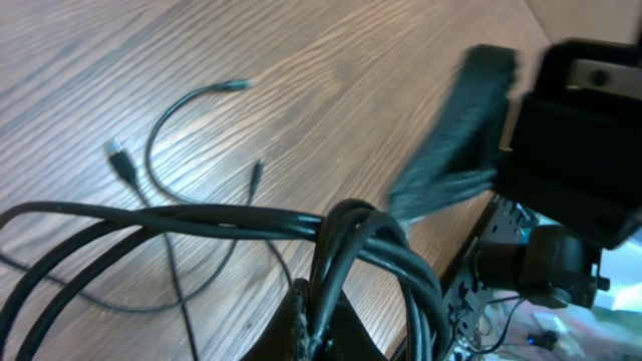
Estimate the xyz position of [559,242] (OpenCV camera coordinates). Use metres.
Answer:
(0.261, 0.067, 0.355)

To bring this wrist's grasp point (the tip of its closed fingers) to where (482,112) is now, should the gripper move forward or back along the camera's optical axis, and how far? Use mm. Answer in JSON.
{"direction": "forward", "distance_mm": 22}

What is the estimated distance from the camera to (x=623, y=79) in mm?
113

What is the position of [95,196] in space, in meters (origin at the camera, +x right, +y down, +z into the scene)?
(-0.206, 0.014, 0.294)

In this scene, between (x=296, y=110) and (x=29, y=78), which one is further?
(x=296, y=110)

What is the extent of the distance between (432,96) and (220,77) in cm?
32.8

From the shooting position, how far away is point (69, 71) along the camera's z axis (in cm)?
30.1

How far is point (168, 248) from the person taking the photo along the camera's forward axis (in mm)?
314

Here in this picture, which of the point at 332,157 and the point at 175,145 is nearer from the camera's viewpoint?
the point at 175,145

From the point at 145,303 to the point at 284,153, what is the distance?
20.6 centimetres

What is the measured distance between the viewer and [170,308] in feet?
1.00

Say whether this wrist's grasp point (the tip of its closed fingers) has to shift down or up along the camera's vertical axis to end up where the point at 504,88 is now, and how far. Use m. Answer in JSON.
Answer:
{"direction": "up", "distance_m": 0.069}

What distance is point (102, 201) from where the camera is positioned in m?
0.30

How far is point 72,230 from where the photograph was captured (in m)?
0.28

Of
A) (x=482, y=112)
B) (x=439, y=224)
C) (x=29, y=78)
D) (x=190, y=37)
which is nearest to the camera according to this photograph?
(x=482, y=112)

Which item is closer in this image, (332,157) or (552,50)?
(552,50)

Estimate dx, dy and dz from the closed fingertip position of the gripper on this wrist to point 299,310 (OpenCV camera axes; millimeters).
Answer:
(-4, -5, -23)

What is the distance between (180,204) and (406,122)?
0.33 meters

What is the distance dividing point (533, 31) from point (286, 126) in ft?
2.07

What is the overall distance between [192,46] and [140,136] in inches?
4.58

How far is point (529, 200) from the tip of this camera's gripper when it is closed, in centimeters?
10.8

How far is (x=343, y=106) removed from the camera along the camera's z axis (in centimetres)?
43.5

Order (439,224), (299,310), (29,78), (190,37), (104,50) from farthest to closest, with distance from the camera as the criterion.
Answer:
(439,224), (190,37), (104,50), (29,78), (299,310)

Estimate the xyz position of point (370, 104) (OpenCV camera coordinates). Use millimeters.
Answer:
(68, -107, 456)

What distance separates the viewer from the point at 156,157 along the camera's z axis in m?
0.32

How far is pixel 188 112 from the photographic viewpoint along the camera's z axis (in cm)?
34.3

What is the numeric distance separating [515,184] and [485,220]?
1.311ft
